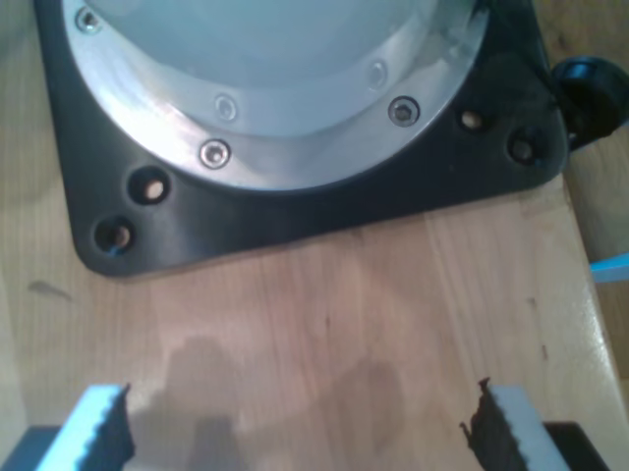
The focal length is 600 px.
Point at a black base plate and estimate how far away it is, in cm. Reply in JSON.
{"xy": [453, 166], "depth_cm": 16.8}
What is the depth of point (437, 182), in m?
0.168
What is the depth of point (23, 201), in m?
0.181
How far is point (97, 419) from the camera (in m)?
0.113
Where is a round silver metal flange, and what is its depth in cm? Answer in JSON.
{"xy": [291, 137], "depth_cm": 13.9}
